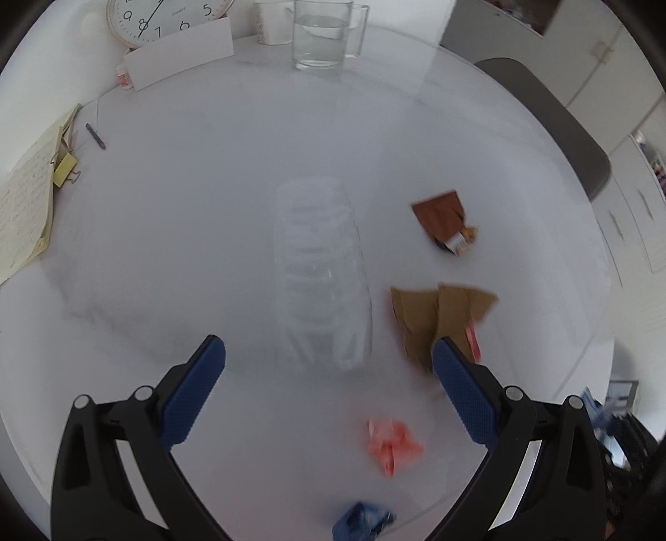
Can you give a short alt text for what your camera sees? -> Gripper over a white table with scattered scraps
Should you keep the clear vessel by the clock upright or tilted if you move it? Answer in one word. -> Upright
Judging from the image, how far is the brown wrapper at <445, 220> from the pink paper wad at <393, 445>? Tell me briefly. -> It comes to 0.194 meters.
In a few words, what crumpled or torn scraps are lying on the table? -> brown, pink and blue scraps
How far off is the pink paper wad at <393, 445> from whoever took this picture? Tell me briefly. -> It's 0.147 meters away.
